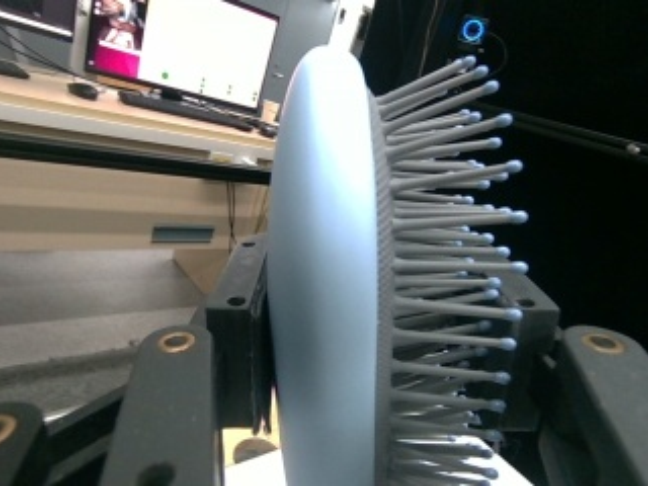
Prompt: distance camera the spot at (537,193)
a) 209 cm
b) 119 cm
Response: b

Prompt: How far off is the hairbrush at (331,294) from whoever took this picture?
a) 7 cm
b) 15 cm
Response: a

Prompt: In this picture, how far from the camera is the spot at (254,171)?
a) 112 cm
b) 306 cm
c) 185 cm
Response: a

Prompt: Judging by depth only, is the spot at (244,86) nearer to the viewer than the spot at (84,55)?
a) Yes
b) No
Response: b

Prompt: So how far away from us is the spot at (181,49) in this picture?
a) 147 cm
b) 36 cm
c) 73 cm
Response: a

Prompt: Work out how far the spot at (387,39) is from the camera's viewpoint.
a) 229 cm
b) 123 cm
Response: b

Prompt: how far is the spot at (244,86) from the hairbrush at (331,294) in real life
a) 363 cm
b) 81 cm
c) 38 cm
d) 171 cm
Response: d

